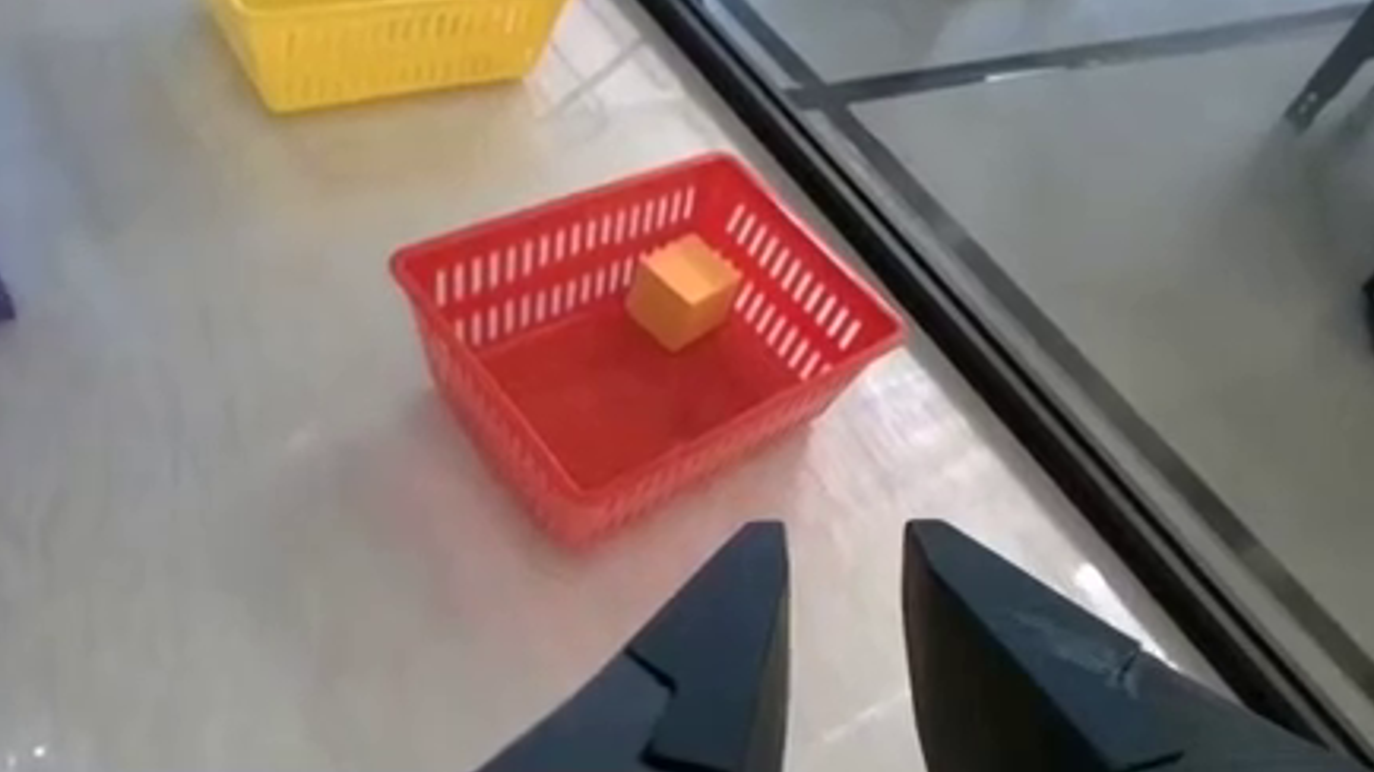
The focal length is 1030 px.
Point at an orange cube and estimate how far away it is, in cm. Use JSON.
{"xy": [688, 280], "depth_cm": 39.7}
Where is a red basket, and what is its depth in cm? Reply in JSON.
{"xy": [609, 419], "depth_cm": 38.5}
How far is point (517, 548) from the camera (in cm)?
34.2
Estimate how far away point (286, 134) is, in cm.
42.9
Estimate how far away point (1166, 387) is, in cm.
192.2
